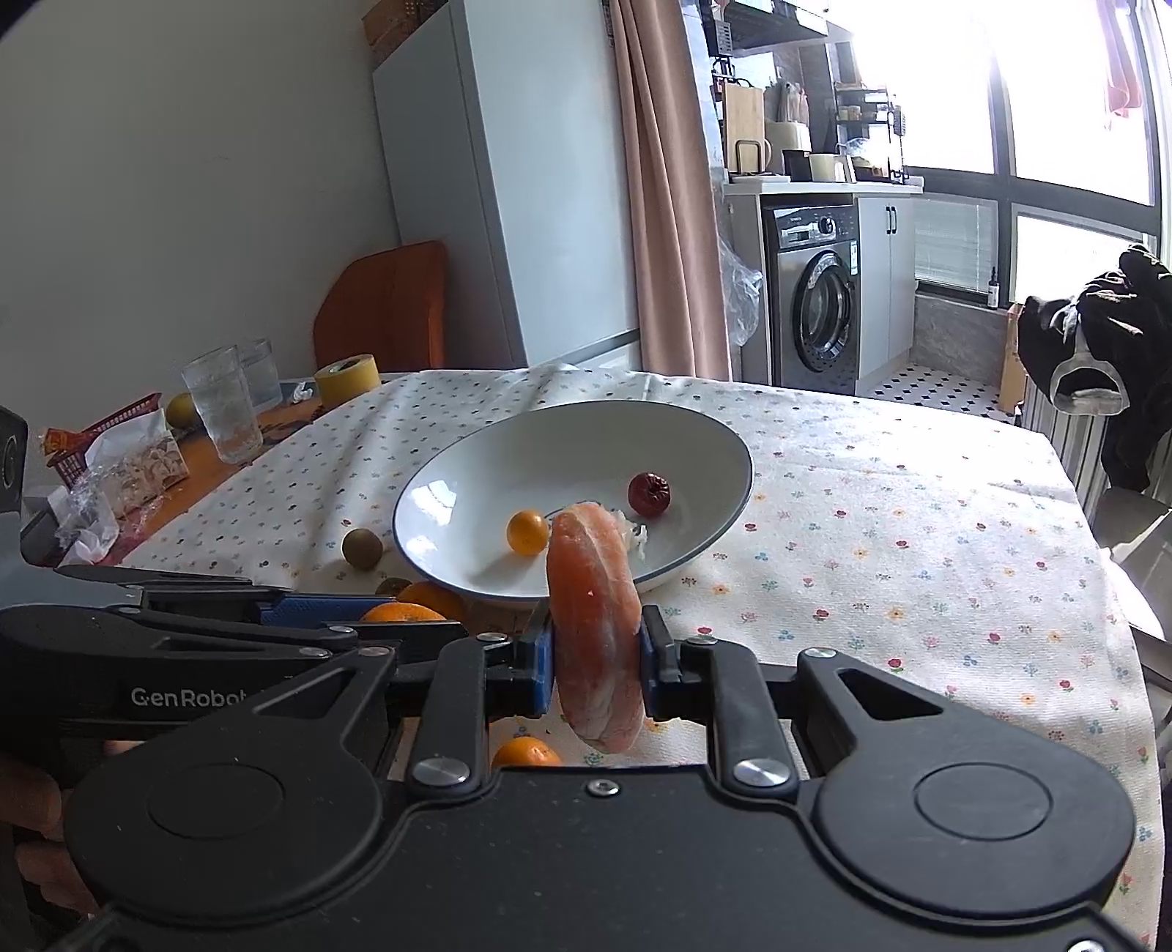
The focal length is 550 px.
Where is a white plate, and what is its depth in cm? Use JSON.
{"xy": [469, 491], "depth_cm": 34.9}
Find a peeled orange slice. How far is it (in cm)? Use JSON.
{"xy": [595, 623], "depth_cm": 11.9}
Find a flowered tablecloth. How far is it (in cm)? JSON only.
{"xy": [916, 528], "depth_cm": 27.5}
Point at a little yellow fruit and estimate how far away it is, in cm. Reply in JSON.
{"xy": [528, 532], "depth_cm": 29.5}
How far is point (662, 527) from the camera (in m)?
0.308
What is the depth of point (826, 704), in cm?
7.2
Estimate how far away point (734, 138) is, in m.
1.401
